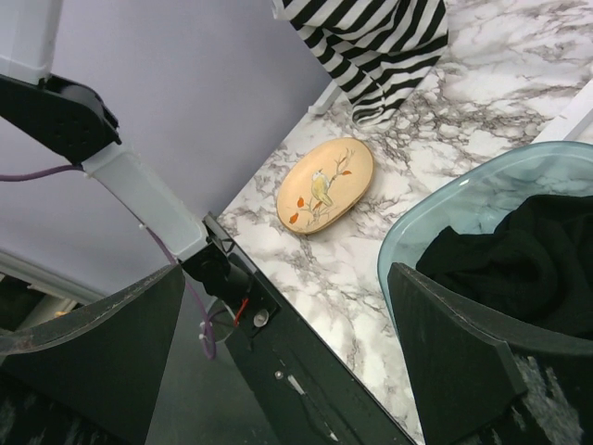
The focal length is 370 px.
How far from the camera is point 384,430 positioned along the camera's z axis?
394mm

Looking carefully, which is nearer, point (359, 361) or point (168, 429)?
point (359, 361)

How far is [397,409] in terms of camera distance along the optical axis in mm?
398

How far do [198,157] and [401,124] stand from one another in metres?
0.440

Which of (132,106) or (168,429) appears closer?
(168,429)

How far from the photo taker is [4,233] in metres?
0.677

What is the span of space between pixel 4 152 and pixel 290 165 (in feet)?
1.700

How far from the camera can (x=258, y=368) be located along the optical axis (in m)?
0.540

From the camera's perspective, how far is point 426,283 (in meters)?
0.115

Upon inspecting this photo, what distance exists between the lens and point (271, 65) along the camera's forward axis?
2.667 feet

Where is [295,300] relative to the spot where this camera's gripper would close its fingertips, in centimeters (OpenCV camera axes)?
(0.0, 10.0, 42.2)

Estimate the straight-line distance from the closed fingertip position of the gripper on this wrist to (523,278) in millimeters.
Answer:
218

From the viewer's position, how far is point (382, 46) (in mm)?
681

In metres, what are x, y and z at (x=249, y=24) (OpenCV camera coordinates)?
(-0.103, -0.419, 0.757)

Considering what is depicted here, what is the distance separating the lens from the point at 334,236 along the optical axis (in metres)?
0.592

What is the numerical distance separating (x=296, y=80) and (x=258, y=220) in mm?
357

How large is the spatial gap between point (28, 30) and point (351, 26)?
0.471m

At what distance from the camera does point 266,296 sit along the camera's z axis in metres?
0.606

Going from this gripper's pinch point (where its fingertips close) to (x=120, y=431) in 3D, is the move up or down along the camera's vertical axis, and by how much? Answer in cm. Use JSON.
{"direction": "down", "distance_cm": 3.6}

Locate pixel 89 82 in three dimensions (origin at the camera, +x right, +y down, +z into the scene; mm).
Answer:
(-381, -257, 654)

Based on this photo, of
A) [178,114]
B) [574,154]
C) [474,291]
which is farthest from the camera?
[178,114]

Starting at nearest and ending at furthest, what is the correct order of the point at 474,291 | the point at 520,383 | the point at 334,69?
the point at 520,383 < the point at 474,291 < the point at 334,69

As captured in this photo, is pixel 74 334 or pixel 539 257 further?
pixel 539 257

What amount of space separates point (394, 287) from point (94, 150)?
1.277 feet

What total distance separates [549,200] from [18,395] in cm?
37.4

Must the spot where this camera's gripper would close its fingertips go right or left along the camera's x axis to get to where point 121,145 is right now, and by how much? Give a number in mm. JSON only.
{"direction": "left", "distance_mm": 202}

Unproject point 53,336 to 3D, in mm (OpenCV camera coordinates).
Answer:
(-54, 24, 79)
